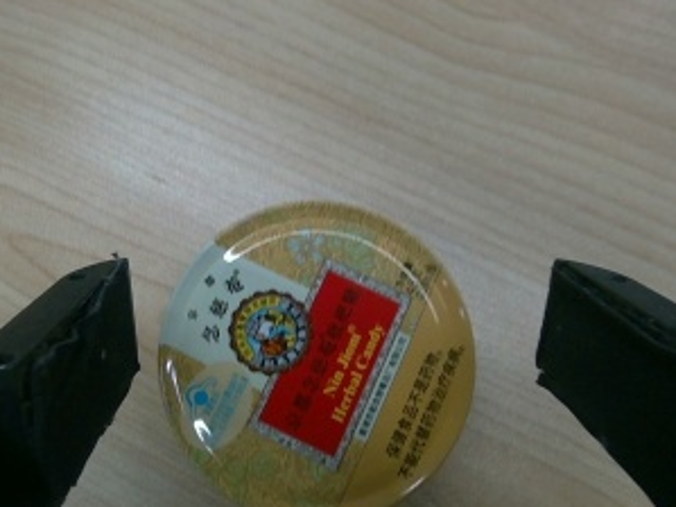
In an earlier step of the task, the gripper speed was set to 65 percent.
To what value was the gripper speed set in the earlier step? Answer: The gripper speed was set to 65 percent.
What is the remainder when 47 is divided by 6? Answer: The remainder is 5.
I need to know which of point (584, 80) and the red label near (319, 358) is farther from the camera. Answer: point (584, 80)
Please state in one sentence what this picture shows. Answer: The picture shows a round container of herbal candy on a wood-grain surface between two black gripper fingers.
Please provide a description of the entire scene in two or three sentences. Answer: A round, gold-coloured container of Nin Jiom Herbal Candy rests on a light surface with a wood-grain pattern. Its lid bears a red rectangular panel, a circular emblem and Chinese text. Two black gripper fingers are visible at the left and right edges of the view.
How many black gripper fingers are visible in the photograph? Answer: Two black gripper fingers are visible.
